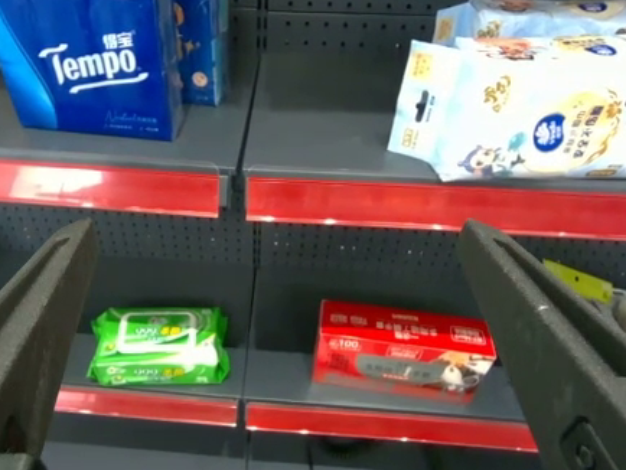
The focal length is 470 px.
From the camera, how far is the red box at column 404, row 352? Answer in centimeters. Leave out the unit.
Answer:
63.8
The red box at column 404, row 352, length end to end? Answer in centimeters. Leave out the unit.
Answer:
23.3
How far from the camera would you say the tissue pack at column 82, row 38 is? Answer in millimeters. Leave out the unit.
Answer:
395
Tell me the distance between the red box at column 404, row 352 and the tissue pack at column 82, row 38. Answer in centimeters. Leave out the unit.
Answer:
53.2
